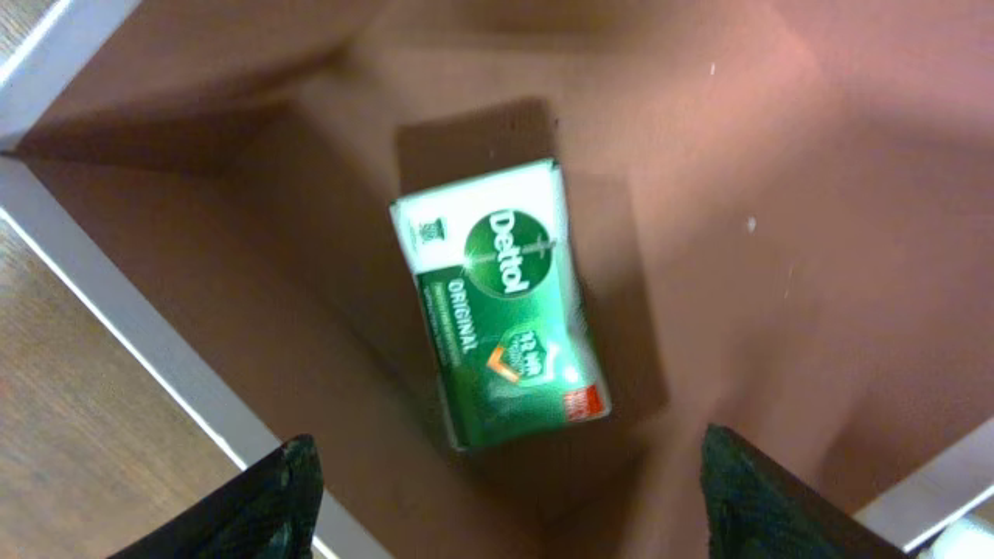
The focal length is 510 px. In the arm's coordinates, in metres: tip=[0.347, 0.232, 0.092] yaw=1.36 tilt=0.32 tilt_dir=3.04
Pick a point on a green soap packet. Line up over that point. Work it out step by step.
Green soap packet: pixel (497, 303)
Spot straight below the gripper: (501, 362)
Gap right in the picture ≈ -0.001 m
Gap up in the picture ≈ 0.019 m
Picture right, in the arm's axes = (cos(yaw), sin(yaw)) = (cos(1.36), sin(1.36)) = (0.209, 0.978)
Picture up, in the arm's axes = (-sin(yaw), cos(yaw)) = (-0.978, 0.209)
Move = gap right × picture right + gap up × picture up = -0.001 × (0.209, 0.978) + 0.019 × (-0.978, 0.209) = (-0.019, 0.003) m
Goal = tip + move = (0.347, 0.232) + (-0.019, 0.003) = (0.328, 0.235) m
Distance to move = √((-0.019)² + 0.003²) = 0.019 m
Lined up before the move (within 0.02 m)? 0.019 < 0.02, so yes
